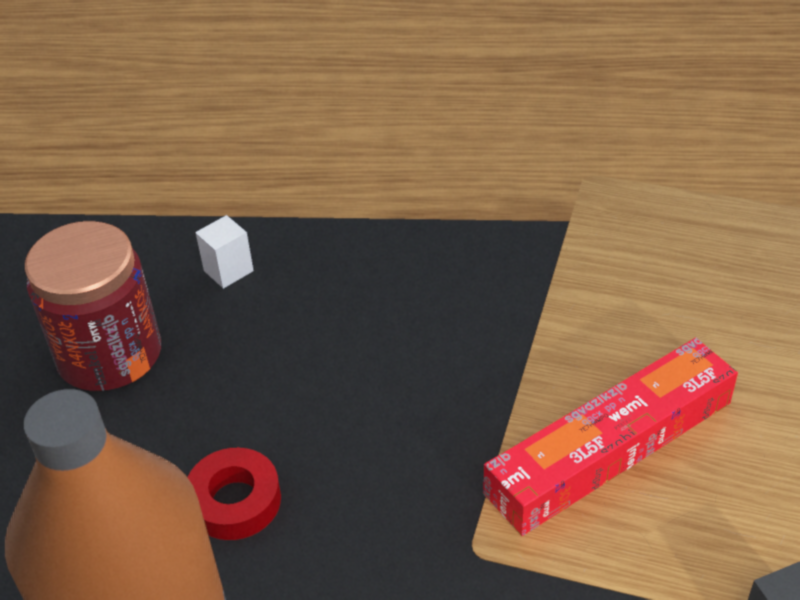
Input: Is the spot at pixel (790, 595) further back in the scene than the block located at (224, 251)?
Output: Nope.
Input: Is the spot at pixel (113, 114) further back in the scene than the spot at pixel (32, 397)?
Output: Yep.
Input: Is the spot at pixel (113, 219) further back in the scene than the jar located at (93, 305)?
Output: Yep.
Input: Is the spot at pixel (148, 312) further back in the scene than the spot at pixel (672, 578)?
Output: Yep.
Input: Say the depth of the box located at (607, 435).
Output: Approx. 80.9 cm.
